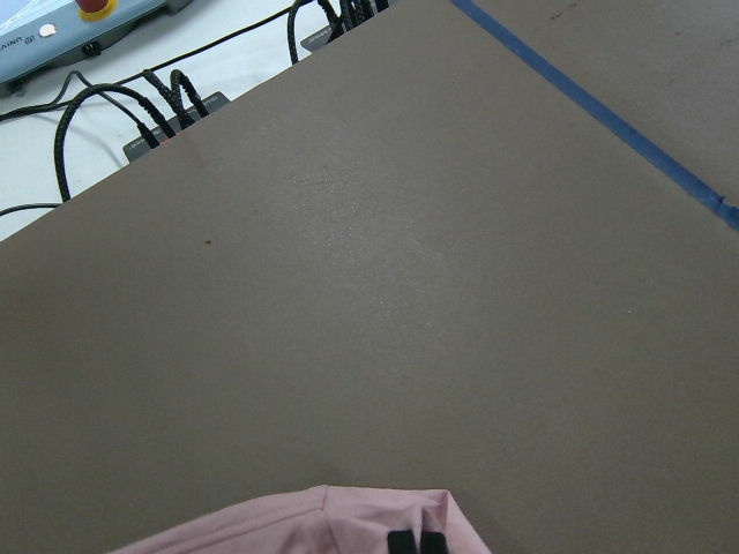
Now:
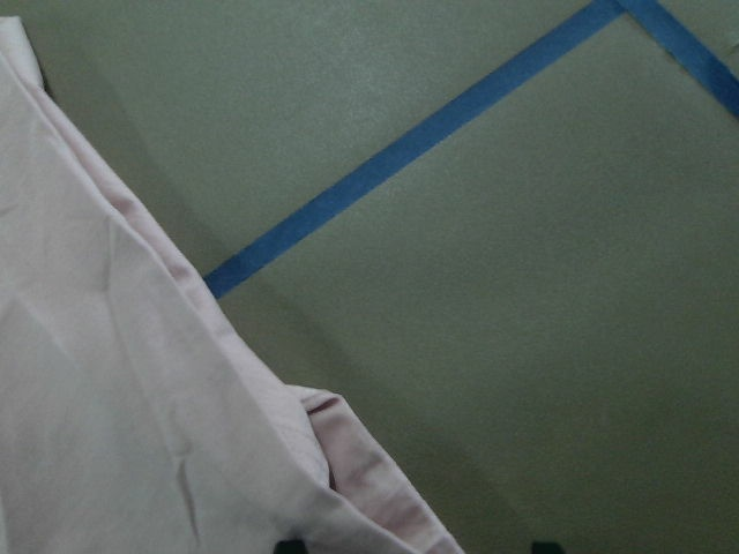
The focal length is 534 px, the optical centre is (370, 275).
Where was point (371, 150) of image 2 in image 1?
out of view
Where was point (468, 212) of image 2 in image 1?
out of view
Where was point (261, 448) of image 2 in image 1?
out of view
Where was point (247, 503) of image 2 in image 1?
out of view
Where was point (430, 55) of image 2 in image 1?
out of view
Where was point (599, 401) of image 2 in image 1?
out of view
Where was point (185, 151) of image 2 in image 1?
out of view
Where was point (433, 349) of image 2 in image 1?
out of view
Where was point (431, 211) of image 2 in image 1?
out of view
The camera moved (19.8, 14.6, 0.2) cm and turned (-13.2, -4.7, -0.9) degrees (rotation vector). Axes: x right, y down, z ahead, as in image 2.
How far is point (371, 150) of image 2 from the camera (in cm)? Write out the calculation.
Same point in image 1: out of view, so can't triangulate
Depth ~ 18.7 cm
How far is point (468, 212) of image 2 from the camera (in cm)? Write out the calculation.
Same point in image 1: out of view, so can't triangulate
Depth ~ 17.5 cm
